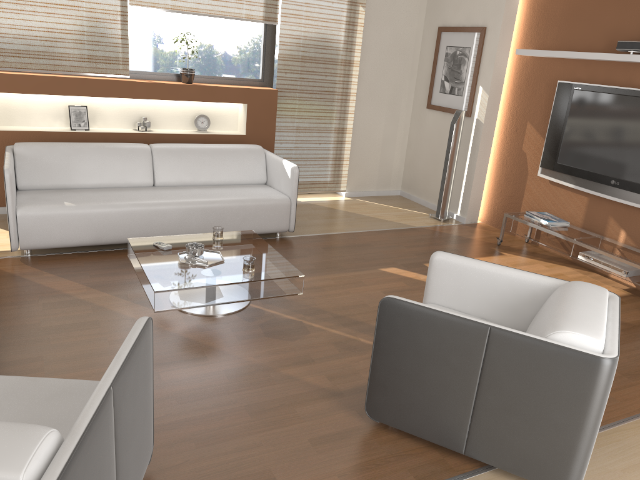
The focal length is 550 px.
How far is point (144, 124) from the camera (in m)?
5.30
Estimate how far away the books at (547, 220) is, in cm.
503.2
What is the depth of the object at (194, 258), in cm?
344.3
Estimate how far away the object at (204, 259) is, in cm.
351.1
